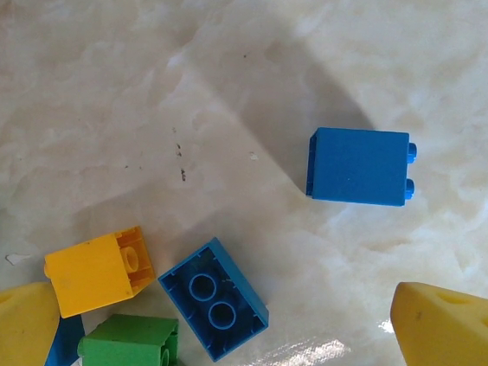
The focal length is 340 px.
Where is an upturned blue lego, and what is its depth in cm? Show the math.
Location: (213, 298)
Opposite edges: (188, 258), (245, 342)
Span in pixels = √((245 − 188)² + (342 − 258)²) = 102 px
Physical span ≈ 4.8 cm
Depth = focal length × physical span ÷ span in pixels = 340 × 4.8 ÷ 102 = 16.0 cm
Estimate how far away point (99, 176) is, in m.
0.20
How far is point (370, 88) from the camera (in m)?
0.18
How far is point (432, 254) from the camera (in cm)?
16.9
